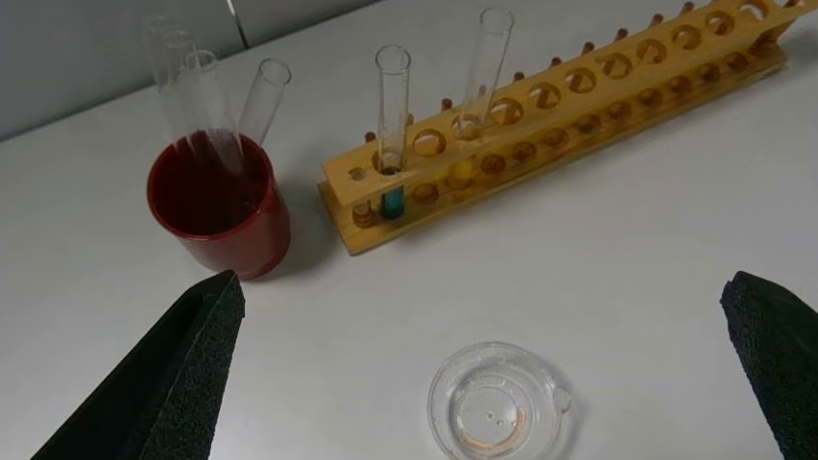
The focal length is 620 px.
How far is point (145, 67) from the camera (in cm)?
51.7
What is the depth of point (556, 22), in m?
0.551
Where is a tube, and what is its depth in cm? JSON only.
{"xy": [274, 74], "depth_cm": 34.2}
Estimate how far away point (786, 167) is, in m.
0.513
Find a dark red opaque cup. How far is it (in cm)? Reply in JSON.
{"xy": [219, 211], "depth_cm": 45.0}
